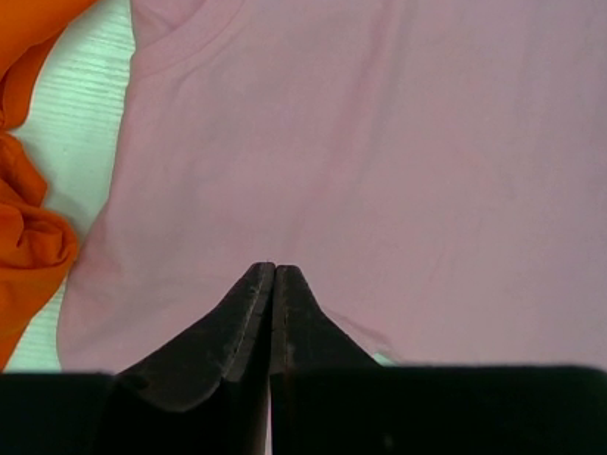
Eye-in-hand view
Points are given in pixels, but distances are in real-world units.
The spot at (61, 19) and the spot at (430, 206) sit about 24.9 centimeters from each other.
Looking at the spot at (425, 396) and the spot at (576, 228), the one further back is the spot at (576, 228).
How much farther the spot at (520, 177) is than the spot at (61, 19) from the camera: 12.4 centimeters.
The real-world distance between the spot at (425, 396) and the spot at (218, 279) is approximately 32.8 centimeters.
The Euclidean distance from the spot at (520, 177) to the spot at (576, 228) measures 6.3 centimeters.
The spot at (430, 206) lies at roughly 38.7 centimeters from the camera.
